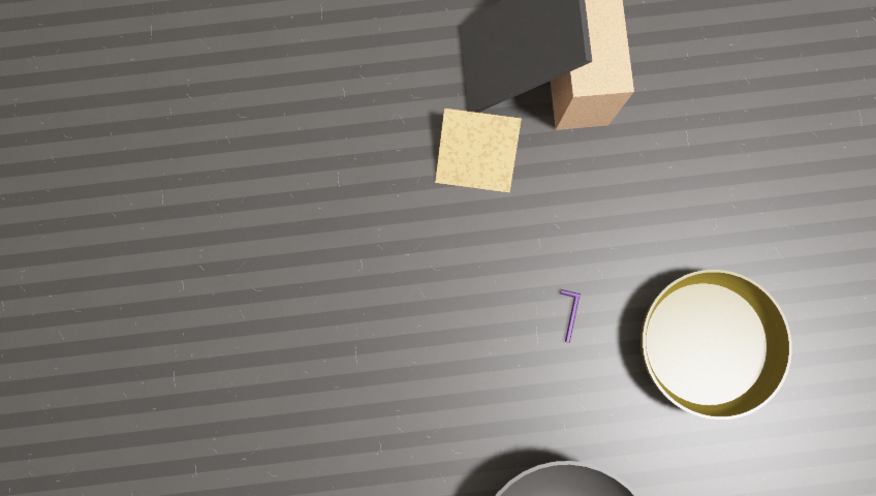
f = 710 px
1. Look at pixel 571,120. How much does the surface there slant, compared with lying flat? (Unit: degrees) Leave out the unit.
90
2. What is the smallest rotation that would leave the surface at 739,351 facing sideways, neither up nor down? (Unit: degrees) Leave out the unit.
90
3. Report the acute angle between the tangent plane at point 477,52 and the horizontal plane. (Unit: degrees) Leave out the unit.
51
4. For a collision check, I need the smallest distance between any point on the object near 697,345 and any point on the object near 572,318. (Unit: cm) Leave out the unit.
5.9
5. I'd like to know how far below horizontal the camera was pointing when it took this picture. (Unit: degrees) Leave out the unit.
82
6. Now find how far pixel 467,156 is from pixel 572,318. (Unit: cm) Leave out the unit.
17.9
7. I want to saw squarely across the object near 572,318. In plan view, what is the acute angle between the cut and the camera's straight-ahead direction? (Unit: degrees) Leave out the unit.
77
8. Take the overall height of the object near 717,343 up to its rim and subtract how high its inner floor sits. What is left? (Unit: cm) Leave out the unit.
2.6
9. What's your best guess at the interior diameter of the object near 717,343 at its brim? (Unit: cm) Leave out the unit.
12.6
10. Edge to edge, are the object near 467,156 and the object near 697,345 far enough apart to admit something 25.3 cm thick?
no
